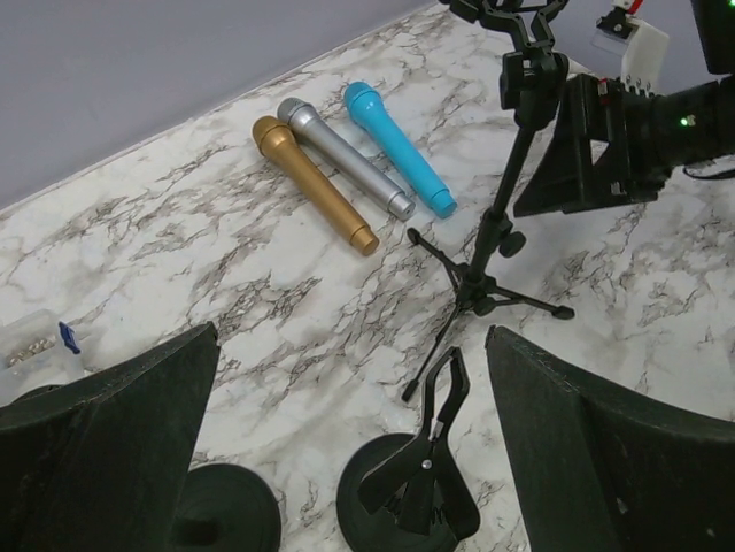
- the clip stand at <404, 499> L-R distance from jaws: 2.1cm to the right
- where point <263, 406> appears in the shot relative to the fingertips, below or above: below
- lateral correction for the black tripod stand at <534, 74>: 9.3cm to the right
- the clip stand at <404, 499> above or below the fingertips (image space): below
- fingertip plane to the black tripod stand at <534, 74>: 15.3cm
